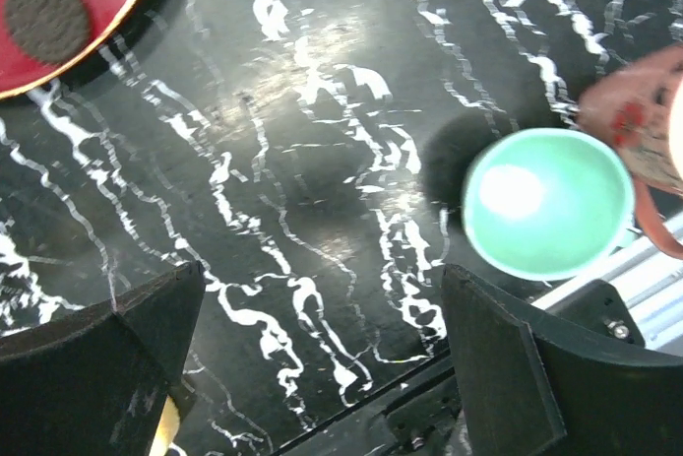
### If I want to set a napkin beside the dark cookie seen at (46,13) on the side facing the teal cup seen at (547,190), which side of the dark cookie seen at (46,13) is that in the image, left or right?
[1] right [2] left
[1] right

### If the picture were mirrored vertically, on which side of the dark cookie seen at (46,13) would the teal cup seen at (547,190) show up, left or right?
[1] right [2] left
[1] right

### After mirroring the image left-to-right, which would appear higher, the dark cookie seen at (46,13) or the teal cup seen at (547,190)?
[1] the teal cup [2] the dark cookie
[2] the dark cookie

